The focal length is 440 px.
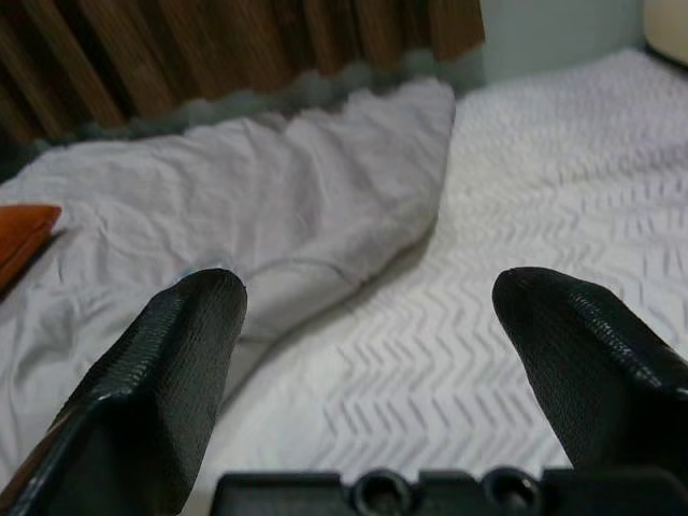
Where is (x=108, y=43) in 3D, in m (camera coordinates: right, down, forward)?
(-0.570, -0.510, 1.046)

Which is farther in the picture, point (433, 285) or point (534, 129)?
point (534, 129)

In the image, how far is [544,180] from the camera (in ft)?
2.084

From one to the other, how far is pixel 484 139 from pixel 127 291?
25.20 inches

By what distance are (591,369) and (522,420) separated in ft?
1.104

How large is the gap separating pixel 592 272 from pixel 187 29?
999 millimetres

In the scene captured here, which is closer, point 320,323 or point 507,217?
point 320,323

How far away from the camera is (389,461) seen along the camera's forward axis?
1.212 feet

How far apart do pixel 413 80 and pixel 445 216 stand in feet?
1.695

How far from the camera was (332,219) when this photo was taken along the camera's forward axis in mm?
652

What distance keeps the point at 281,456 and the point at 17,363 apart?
31.9cm

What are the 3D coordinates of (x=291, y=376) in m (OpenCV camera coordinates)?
(-0.056, 0.124, 0.453)

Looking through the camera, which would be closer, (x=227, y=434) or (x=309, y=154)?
(x=227, y=434)

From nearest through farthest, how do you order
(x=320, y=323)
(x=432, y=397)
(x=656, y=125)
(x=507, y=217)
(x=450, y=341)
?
(x=432, y=397) → (x=450, y=341) → (x=320, y=323) → (x=507, y=217) → (x=656, y=125)

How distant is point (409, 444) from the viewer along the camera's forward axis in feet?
1.231

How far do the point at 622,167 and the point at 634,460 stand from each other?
0.662 meters

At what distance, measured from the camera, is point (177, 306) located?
75mm

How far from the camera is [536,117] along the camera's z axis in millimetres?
801

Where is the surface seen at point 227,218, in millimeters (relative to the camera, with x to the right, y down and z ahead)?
(-210, -66, 779)

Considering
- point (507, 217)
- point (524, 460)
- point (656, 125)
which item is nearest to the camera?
point (524, 460)

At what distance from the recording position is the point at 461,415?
0.381 meters

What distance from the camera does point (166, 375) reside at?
6.3 cm

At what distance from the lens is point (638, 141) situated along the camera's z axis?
2.125ft
